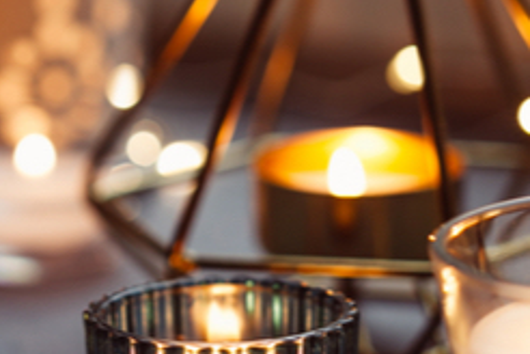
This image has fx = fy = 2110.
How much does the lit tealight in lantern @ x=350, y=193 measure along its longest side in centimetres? 4.2 cm
